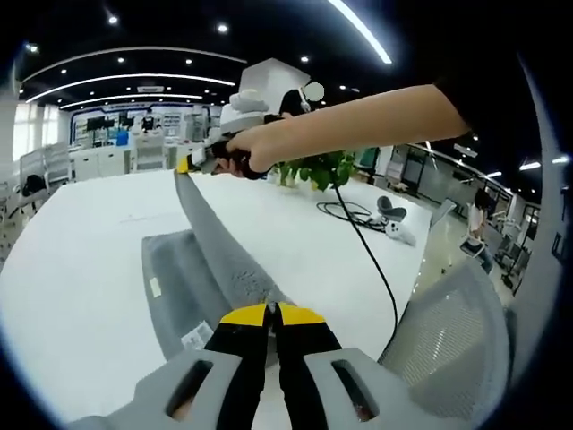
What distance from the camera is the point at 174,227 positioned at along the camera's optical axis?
427mm

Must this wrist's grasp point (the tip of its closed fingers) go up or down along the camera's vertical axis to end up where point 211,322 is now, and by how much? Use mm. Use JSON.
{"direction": "down", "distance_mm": 93}

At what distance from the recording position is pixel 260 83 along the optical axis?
116.22 inches

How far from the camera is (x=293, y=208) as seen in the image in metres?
0.698

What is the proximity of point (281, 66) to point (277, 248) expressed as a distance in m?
3.782

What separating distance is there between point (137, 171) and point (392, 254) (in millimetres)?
2849

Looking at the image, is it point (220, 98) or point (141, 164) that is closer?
point (141, 164)

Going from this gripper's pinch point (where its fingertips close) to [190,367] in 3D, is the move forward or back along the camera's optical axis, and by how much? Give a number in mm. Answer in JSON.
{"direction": "back", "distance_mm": 80}

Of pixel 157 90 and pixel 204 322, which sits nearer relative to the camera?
pixel 204 322

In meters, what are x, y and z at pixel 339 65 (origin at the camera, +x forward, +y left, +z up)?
(2.695, -1.157, 2.994)

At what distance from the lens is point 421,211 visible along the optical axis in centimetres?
120.0

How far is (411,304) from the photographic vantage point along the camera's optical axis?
30.6cm

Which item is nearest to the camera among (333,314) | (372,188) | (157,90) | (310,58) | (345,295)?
(333,314)

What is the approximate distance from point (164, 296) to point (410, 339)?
0.402 metres

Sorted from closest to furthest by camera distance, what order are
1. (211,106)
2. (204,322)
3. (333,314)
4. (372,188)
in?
1. (204,322)
2. (333,314)
3. (372,188)
4. (211,106)

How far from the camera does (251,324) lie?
0.082 metres

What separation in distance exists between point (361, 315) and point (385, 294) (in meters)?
0.100

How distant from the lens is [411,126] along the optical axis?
143 millimetres

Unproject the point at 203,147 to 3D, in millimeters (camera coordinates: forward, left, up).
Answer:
(268, 122, 112)

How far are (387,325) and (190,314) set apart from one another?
32.3 cm

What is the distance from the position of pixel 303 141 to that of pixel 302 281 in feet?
0.823

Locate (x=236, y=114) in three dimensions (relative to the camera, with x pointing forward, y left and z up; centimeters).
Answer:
(25.6, 6.8, 16.1)

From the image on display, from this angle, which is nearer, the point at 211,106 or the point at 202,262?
the point at 202,262

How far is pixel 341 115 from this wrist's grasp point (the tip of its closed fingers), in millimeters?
181

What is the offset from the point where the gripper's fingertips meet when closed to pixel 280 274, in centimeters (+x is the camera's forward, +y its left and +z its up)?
(22.8, -0.2, -5.6)

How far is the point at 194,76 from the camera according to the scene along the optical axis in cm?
353.3

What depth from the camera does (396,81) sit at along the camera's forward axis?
101.71 inches
